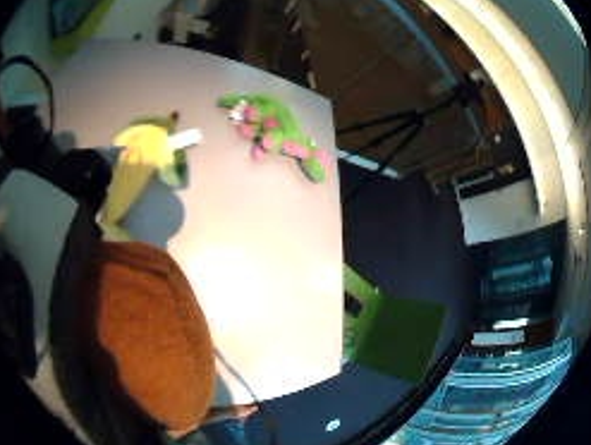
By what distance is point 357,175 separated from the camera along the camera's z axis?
1635mm

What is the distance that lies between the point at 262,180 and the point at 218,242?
0.154 meters

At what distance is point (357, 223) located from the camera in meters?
1.588

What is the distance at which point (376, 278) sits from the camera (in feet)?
5.222

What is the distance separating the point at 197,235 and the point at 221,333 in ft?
0.579

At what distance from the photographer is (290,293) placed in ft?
1.164

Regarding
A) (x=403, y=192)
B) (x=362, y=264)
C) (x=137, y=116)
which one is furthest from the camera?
(x=403, y=192)

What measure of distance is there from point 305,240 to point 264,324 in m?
0.190

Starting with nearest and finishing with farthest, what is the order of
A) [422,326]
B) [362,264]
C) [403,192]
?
[422,326] → [362,264] → [403,192]

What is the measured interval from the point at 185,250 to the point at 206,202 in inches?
3.63

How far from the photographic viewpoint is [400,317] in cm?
76.3

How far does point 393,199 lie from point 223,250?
2166 mm

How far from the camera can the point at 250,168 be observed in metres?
0.356

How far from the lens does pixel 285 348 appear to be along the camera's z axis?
32.7 centimetres

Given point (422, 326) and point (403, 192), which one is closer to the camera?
point (422, 326)

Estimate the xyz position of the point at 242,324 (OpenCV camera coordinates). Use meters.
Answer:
(-0.093, 0.185, 0.294)

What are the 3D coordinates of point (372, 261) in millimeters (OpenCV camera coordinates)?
(711, 372, 1598)

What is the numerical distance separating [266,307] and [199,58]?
607 mm

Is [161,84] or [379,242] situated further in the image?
[379,242]

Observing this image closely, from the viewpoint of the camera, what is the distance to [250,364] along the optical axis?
0.927 ft

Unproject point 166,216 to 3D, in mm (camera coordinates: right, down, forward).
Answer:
(-207, -7, 249)

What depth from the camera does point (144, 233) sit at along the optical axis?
0.740 ft

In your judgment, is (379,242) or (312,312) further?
(379,242)
